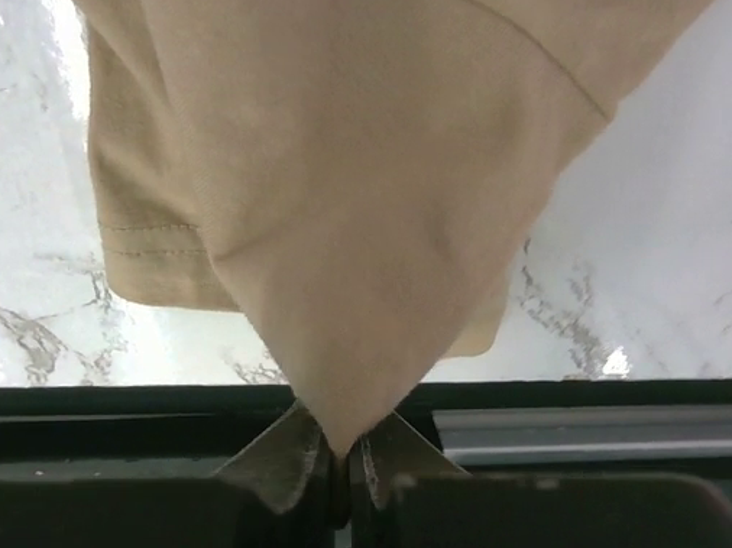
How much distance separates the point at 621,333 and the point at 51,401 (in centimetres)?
19.2

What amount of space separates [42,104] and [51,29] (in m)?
0.02

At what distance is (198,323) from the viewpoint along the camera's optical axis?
0.17 m

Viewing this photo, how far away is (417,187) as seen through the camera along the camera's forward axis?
4.57 inches

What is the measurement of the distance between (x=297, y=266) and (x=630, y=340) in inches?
5.19

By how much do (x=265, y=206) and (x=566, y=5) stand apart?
0.230ft

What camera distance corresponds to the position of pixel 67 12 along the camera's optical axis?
4.39 inches

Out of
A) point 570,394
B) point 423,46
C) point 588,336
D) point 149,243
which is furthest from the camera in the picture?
point 570,394

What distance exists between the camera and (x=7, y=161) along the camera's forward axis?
129mm

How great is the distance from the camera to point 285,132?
10.6cm

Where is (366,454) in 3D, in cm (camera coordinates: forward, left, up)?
(8.5, 0.0, -2.8)

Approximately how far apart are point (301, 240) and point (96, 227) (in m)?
0.06

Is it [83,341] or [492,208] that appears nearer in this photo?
[492,208]

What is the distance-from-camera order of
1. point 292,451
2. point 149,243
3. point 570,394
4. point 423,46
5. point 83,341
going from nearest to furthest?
point 292,451, point 423,46, point 149,243, point 83,341, point 570,394

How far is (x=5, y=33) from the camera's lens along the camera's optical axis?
0.11 metres

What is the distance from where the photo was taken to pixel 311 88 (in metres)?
0.10

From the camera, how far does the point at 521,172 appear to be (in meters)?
0.12

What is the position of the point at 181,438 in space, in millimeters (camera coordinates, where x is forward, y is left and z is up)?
(203, 68, -61)

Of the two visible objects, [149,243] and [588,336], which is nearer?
[149,243]

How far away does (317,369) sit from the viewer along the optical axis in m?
0.11

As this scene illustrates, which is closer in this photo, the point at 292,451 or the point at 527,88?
the point at 292,451

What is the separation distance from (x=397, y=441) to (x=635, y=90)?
101 mm

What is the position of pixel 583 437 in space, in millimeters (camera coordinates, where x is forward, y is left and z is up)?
(227, -87, -66)
